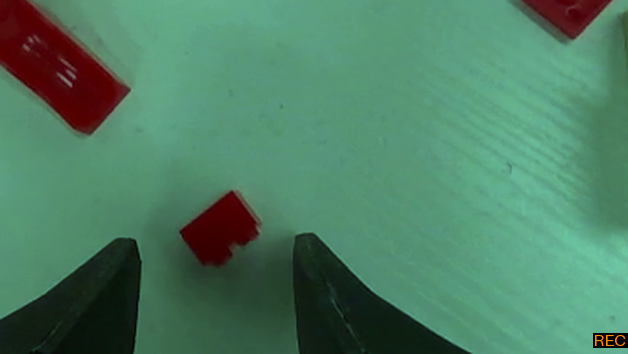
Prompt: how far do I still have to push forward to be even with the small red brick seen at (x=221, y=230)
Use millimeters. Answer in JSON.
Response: {"answer_mm": 6}

